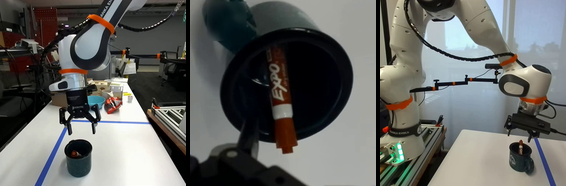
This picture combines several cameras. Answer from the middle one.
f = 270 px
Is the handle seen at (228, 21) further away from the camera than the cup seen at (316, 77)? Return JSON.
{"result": false}
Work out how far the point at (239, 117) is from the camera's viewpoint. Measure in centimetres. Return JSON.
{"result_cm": 21.5}
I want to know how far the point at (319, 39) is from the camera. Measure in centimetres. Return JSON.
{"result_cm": 19.2}
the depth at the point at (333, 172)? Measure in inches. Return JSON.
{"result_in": 16.3}
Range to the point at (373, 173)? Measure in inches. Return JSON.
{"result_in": 16.9}
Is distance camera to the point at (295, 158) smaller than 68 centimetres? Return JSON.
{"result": true}
